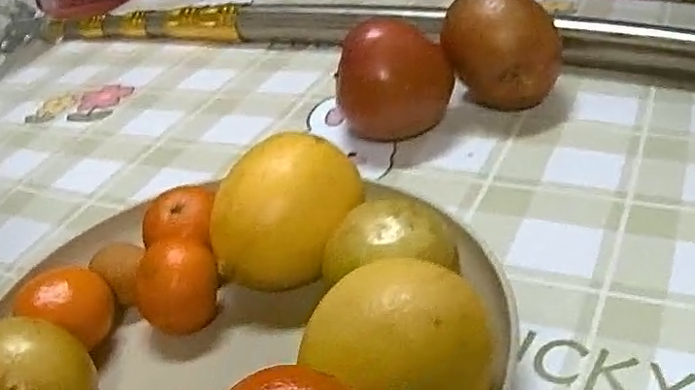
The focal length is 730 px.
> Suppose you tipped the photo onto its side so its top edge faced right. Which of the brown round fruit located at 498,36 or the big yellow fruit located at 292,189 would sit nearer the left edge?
the big yellow fruit
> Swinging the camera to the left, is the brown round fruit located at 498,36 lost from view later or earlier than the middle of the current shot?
earlier
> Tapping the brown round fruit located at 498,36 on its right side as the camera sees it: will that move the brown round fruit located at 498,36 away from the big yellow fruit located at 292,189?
no
